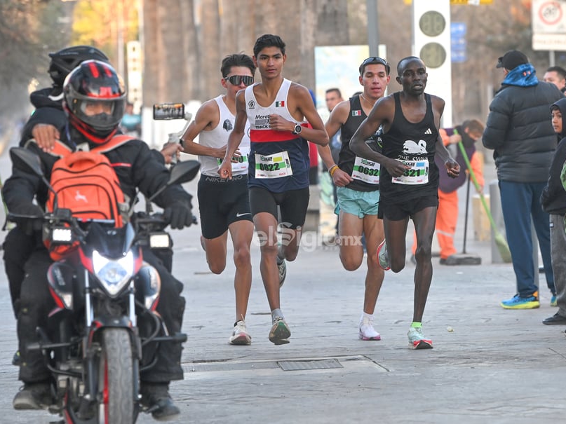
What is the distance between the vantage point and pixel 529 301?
22125mm

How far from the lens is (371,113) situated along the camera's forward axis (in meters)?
18.3

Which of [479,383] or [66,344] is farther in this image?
[479,383]

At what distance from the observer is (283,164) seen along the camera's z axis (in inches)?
740

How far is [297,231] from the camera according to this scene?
760 inches

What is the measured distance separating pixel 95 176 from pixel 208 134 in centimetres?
860

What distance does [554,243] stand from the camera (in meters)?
20.6

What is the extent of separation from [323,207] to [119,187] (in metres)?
24.4

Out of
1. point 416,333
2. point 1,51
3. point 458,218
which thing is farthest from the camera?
point 1,51

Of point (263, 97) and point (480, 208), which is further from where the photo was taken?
point (480, 208)

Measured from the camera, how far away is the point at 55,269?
37.8 feet

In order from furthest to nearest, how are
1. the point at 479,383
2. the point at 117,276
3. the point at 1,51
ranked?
the point at 1,51 > the point at 479,383 > the point at 117,276

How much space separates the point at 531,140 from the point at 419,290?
15.0 feet

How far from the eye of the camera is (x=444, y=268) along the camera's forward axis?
29453 millimetres

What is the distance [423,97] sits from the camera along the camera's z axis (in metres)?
18.5

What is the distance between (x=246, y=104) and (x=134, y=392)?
7.98 metres

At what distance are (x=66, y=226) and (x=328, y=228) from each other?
25.2m

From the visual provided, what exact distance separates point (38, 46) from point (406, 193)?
185 feet

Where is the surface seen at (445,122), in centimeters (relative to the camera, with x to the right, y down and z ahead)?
(206, -114, 3344)

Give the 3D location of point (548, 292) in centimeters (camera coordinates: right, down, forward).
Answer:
(246, 75, 2442)

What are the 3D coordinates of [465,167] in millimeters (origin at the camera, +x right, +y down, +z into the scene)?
(2297, -557, 33282)

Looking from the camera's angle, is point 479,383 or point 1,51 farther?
point 1,51

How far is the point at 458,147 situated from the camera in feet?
106
